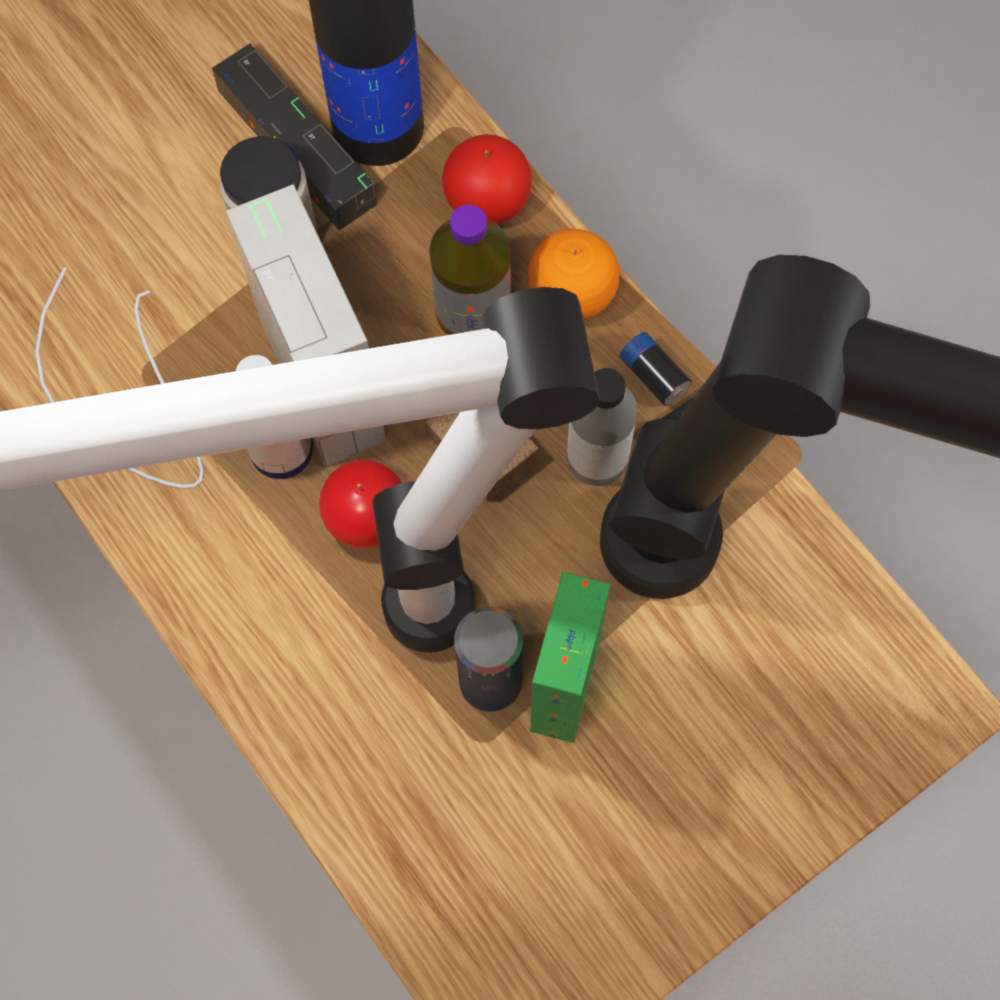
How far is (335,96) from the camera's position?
149.1 centimetres

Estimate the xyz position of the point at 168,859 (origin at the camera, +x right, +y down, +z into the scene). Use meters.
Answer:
(-0.421, 0.457, 2.113)

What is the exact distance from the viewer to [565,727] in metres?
1.336

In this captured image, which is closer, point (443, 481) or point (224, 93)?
point (443, 481)

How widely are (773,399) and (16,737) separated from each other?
1.450 m

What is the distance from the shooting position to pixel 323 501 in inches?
55.18

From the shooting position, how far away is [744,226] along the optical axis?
7.959 ft

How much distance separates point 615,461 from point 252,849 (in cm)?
94.4

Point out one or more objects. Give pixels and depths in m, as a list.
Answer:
- box [568, 656]: 1.235 m

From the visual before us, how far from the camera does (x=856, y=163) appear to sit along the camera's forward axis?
8.076ft

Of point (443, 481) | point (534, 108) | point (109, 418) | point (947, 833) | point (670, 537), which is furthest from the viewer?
point (534, 108)

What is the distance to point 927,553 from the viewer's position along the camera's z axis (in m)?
2.249

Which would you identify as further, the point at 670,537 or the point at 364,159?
the point at 364,159

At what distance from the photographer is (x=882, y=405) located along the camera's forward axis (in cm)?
102.1

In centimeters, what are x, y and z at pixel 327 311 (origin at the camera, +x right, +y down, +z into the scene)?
(-13.4, -14.7, 129.4)

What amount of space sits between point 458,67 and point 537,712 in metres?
1.469

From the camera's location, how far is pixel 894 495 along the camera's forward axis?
2278mm

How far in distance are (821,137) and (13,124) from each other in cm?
130.5
